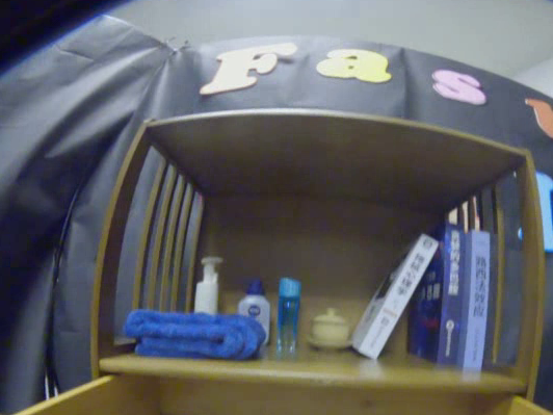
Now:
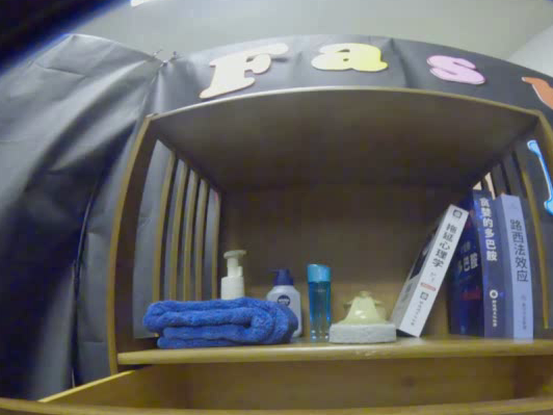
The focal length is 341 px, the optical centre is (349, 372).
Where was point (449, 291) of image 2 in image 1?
[410, 315]
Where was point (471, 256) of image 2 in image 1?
[434, 286]
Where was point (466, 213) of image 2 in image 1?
[436, 244]
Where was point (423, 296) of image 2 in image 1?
[384, 322]
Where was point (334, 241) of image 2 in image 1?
[308, 253]
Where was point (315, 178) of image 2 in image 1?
[298, 191]
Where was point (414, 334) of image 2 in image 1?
[372, 356]
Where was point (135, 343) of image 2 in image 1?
[115, 348]
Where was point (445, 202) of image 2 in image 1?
[418, 230]
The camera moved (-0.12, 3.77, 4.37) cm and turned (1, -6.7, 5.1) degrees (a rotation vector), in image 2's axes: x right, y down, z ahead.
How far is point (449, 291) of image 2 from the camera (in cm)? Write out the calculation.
Match in image 1: (410, 315)
Lens distortion: too large to triangulate
Depth by eye ≈ 62.3 cm
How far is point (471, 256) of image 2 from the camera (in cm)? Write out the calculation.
Match in image 1: (434, 286)
Lens distortion: too large to triangulate
Depth by eye ≈ 49.3 cm
